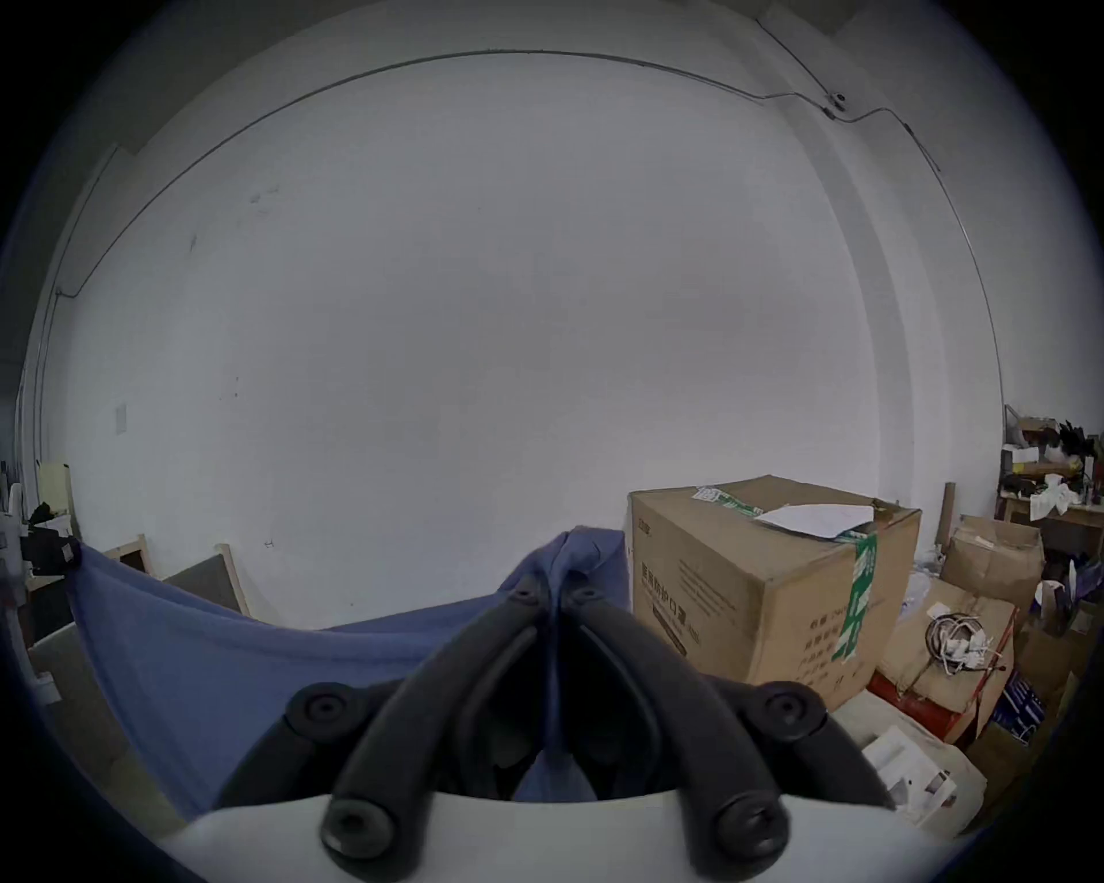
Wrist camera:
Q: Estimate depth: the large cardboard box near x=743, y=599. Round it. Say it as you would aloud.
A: Forty centimetres
